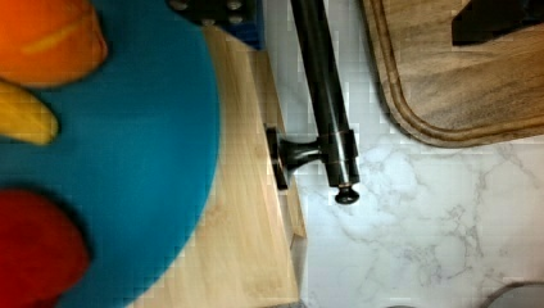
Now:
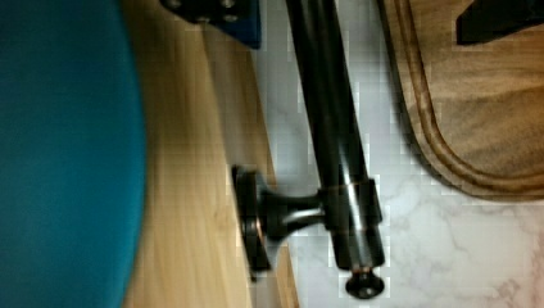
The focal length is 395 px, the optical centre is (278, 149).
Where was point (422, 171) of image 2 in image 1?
[393, 129]
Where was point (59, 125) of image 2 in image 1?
[165, 97]
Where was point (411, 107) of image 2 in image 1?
[384, 81]
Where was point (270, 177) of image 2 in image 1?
[282, 134]
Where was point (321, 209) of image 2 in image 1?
[319, 150]
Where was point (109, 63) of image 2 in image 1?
[197, 61]
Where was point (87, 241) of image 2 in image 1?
[186, 162]
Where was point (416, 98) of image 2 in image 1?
[387, 75]
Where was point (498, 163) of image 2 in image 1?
[447, 120]
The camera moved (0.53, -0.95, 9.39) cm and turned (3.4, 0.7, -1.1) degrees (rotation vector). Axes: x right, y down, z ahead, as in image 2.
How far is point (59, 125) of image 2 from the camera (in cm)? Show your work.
Match in image 1: (165, 97)
Lens distortion: small
Corrected for the turn = (165, 97) rotated by (-3.4, -0.7, 1.1) degrees = (161, 118)
Disparity in x = 161 - 59 = 102 px
Pixels from centre = 161 - 278 = -117 px
Depth = (focal length * move right - pixels from centre * move ahead) / disparity = (395 * 0.53 - (-117) * 9.39) / 102 = (209.35 - (-1098.63)) / 102 = 1307.98 / 102 = 12.8 cm
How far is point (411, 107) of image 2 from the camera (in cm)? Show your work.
Match in image 1: (384, 81)
Lens distortion: small
Corrected for the turn = (384, 81) rotated by (-3.4, -0.7, 1.1) degrees = (379, 107)
Disparity in x = 379 - 411 = -32 px
Pixels from centre = 379 - 278 = 101 px
Depth = (focal length * move right - pixels from centre * move ahead) / disparity = (395 * 0.53 - 101 * 9.39) / (-32) = (209.35 - 948.39) / (-32) = -739.04 / (-32) = 23.1 cm
